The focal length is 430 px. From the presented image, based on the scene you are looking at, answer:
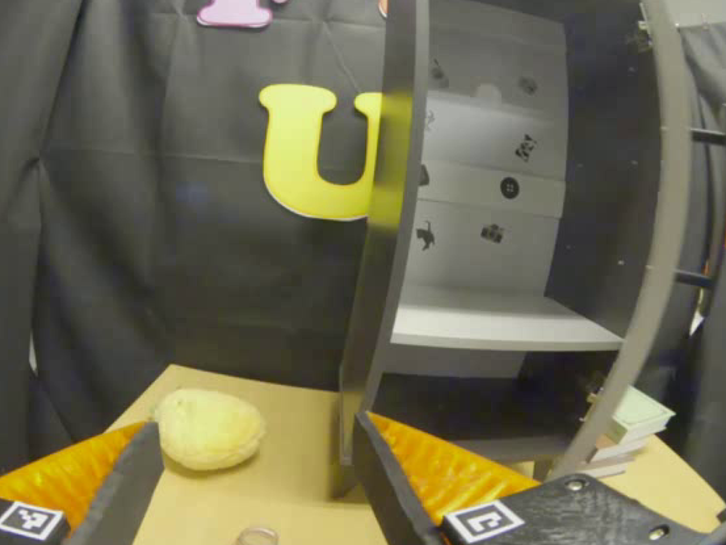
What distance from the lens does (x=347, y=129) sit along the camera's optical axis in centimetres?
84.0

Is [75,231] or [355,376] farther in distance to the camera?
[75,231]

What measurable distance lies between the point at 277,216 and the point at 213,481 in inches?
23.38

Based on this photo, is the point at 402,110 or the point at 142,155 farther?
the point at 142,155

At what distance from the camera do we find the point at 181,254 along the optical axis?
838 mm

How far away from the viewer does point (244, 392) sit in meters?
0.87

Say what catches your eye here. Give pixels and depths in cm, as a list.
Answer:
- cabinet (470, 174): 75.8 cm

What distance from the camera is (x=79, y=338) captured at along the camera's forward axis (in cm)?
79.5

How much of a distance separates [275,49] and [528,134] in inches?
23.04

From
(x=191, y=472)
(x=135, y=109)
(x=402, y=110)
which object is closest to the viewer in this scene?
(x=402, y=110)

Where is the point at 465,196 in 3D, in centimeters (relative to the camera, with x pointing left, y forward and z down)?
(-19.8, 76.9, -15.5)

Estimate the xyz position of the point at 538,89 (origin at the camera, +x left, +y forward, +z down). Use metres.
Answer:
(-0.383, 0.730, -0.392)

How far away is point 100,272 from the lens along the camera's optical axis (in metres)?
0.80

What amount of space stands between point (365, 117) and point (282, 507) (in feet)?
2.79

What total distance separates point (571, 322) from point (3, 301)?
1.07 m

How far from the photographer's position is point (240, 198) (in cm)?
82.9

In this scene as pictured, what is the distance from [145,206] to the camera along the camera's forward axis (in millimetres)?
790

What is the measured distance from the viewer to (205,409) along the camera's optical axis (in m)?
0.60
